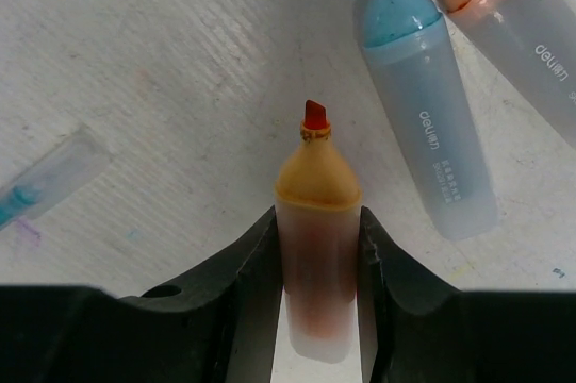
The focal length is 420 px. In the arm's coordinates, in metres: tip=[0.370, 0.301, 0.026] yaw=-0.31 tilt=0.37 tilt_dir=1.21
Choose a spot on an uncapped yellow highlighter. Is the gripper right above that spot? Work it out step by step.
Uncapped yellow highlighter: pixel (318, 259)
Where the gripper would land: (321, 215)
Gap right in the image ≈ -0.001 m
Gap up in the image ≈ 0.002 m
Image right, in the arm's axes = (cos(yaw), sin(yaw)) = (cos(-0.31), sin(-0.31)) = (0.952, -0.305)
Image up, in the arm's axes = (-sin(yaw), cos(yaw)) = (0.305, 0.952)
Move = gap right × image right + gap up × image up = -0.001 × (0.952, -0.305) + 0.002 × (0.305, 0.952) = (0.000, 0.002) m
New position = tip + move = (0.370, 0.301) + (0.000, 0.002) = (0.370, 0.303) m
Distance to move = √(0.000² + 0.002²) = 0.002 m
Lined up (within 0.02 m)? 0.002 < 0.02, so yes
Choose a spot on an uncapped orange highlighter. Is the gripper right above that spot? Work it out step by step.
Uncapped orange highlighter: pixel (542, 56)
Where the gripper would land: (321, 215)
Gap right in the image ≈ 0.062 m
Gap up in the image ≈ 0.059 m
Image right, in the arm's axes = (cos(yaw), sin(yaw)) = (cos(-0.31), sin(-0.31)) = (0.952, -0.305)
Image up, in the arm's axes = (-sin(yaw), cos(yaw)) = (0.305, 0.952)
Move = gap right × image right + gap up × image up = 0.062 × (0.952, -0.305) + 0.059 × (0.305, 0.952) = (0.077, 0.037) m
New position = tip + move = (0.370, 0.301) + (0.077, 0.037) = (0.447, 0.338) m
Distance to move = √(0.077² + 0.037²) = 0.085 m
Lined up (within 0.02 m)? 0.085 ≥ 0.02, so no
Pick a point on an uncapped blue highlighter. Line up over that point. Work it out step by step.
Uncapped blue highlighter: pixel (424, 99)
Where the gripper would land: (321, 215)
Gap right in the image ≈ 0.030 m
Gap up in the image ≈ 0.046 m
Image right, in the arm's axes = (cos(yaw), sin(yaw)) = (cos(-0.31), sin(-0.31)) = (0.952, -0.305)
Image up, in the arm's axes = (-sin(yaw), cos(yaw)) = (0.305, 0.952)
Move = gap right × image right + gap up × image up = 0.030 × (0.952, -0.305) + 0.046 × (0.305, 0.952) = (0.043, 0.035) m
New position = tip + move = (0.370, 0.301) + (0.043, 0.035) = (0.413, 0.336) m
Distance to move = √(0.043² + 0.035²) = 0.055 m
Lined up already (within 0.02 m)? 0.055 ≥ 0.02, so no
